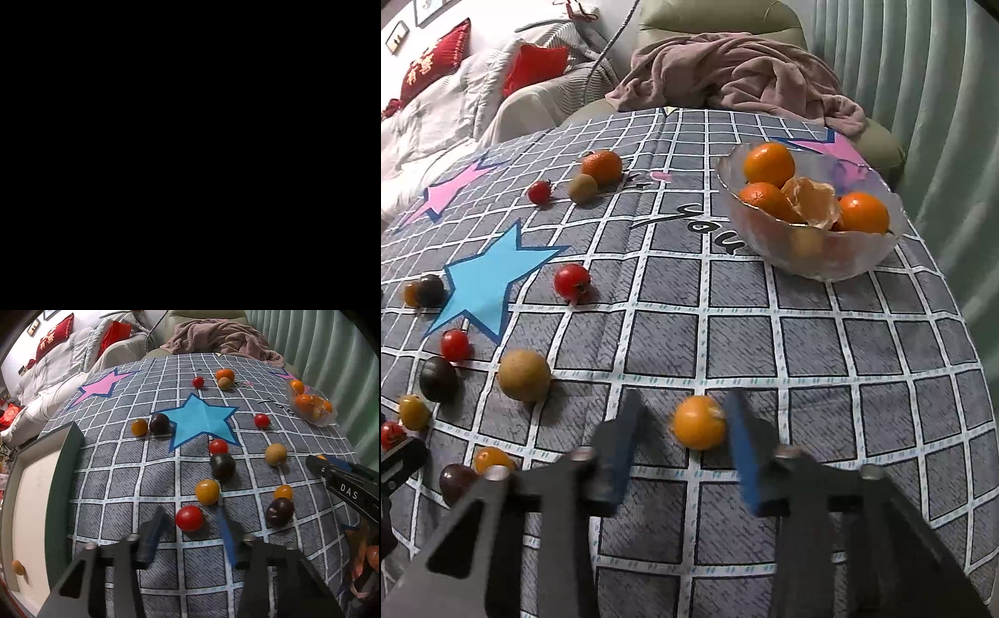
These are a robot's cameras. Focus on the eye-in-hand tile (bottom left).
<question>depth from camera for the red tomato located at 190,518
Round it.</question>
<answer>11 centimetres.</answer>
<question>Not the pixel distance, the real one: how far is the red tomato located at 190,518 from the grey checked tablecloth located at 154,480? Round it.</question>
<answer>6 centimetres.</answer>
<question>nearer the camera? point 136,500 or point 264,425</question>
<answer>Point 136,500.</answer>
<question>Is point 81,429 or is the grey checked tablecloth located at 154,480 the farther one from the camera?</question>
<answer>Point 81,429.</answer>
